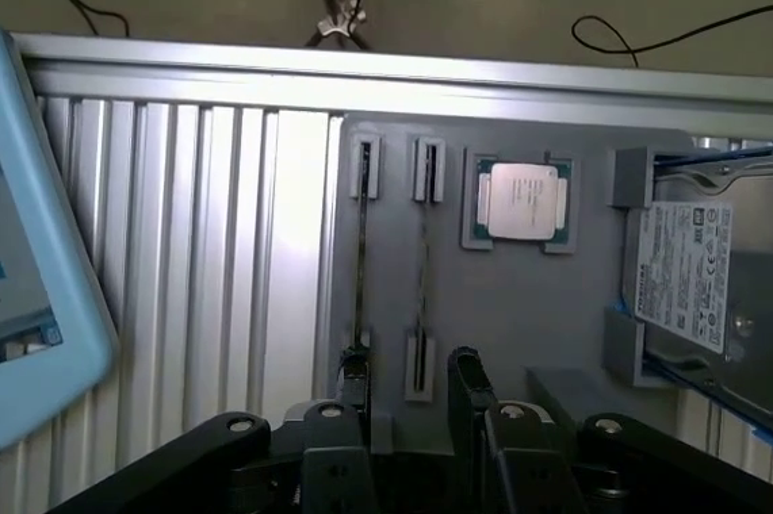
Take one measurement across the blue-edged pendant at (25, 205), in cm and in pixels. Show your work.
Actual span ≈ 20.2 cm
Edges: (25, 71), (25, 437)
Span in the image = 437 − 71 = 366 px
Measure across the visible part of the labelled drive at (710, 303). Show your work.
Actual span ≈ 10.5 cm
Edges: (710, 154), (710, 396)
Span in the image = 396 − 154 = 242 px
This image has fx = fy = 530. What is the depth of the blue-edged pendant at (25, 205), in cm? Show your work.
Depth = focal length × actual span / span in the image = 530 × 20.2 / 366 = 29.3 cm
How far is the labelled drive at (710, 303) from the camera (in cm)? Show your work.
Depth = focal length × actual span / span in the image = 530 × 10.5 / 242 = 23.0 cm
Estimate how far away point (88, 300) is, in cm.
28.6
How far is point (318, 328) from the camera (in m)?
0.323
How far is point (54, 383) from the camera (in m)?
0.285
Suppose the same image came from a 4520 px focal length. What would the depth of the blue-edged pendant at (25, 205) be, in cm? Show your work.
Depth = focal length × actual span / span in the image = 4520 × 20.2 / 366 = 249.5 cm
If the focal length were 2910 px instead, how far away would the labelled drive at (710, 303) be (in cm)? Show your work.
Depth = focal length × actual span / span in the image = 2910 × 10.5 / 242 = 126.3 cm
